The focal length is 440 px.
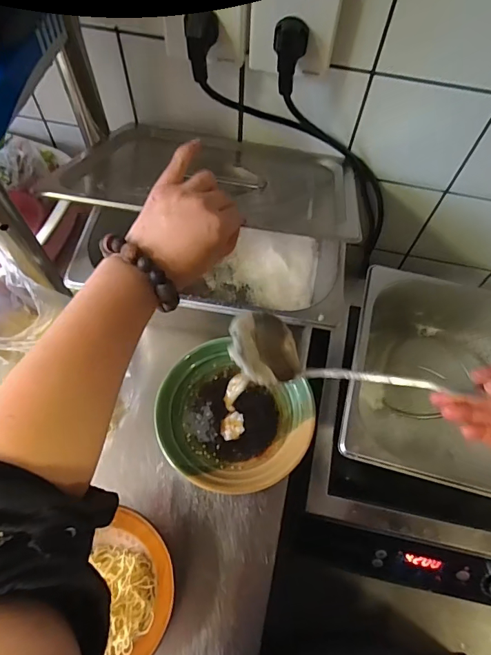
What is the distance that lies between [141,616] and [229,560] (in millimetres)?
107

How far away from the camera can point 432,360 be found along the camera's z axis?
1.947ft

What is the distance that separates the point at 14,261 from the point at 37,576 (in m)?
0.370

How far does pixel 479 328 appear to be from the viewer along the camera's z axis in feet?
2.091

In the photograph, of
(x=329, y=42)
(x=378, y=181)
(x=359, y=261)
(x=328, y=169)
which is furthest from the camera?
(x=359, y=261)

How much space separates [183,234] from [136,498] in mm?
352

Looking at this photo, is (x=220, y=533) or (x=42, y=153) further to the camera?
(x=42, y=153)

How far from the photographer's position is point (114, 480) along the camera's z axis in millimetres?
540

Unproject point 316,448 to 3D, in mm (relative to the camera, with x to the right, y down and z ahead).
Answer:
(100, 170, 612)

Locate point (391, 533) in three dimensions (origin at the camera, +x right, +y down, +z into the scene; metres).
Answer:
(0.195, 0.275, 0.581)

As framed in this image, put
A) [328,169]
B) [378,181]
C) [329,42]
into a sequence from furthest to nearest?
[378,181] → [328,169] → [329,42]

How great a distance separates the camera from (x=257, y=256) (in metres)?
0.663

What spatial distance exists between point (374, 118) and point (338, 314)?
0.260 meters

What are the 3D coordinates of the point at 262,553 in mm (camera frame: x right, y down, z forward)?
(20, 262, 503)

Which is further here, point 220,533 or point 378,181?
point 378,181

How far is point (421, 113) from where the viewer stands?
0.530m

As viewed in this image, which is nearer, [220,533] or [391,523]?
[220,533]

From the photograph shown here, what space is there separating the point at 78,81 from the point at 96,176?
122mm

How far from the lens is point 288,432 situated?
52.8 cm

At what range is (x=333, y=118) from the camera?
54.9 centimetres

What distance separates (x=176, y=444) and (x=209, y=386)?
0.083m

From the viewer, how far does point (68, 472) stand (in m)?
0.251

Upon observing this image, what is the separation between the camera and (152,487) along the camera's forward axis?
1.754 ft
